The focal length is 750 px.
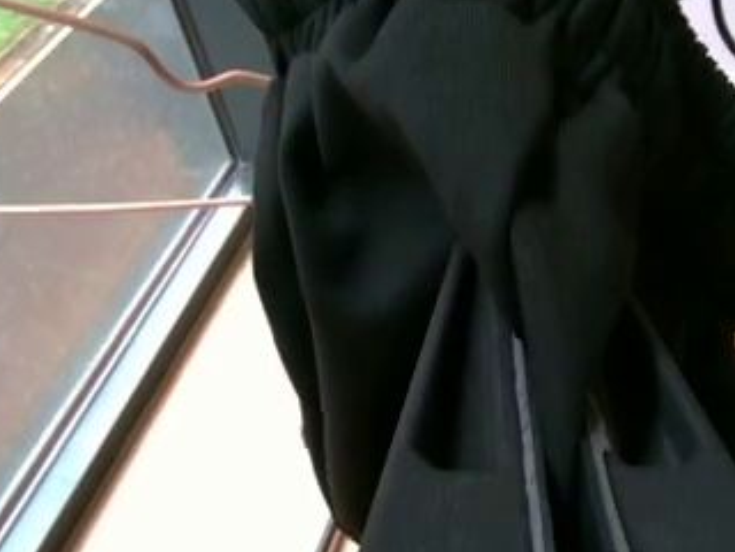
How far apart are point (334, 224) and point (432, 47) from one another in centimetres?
3.9

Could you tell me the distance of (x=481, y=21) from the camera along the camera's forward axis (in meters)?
0.134

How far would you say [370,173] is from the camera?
0.485 feet

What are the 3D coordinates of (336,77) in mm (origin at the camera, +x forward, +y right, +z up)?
(146, -6, 38)

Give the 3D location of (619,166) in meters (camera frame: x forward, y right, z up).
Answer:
(0.122, 0.042, 0.019)

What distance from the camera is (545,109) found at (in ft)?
0.410

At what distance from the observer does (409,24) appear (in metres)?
0.138

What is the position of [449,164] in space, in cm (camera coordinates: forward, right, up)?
(12.6, 1.4, 1.9)

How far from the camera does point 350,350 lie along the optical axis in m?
0.150

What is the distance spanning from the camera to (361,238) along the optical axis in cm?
14.9

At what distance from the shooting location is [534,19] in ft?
0.445

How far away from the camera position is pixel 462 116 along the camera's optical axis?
5.03 inches

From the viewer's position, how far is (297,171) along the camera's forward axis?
0.502 ft
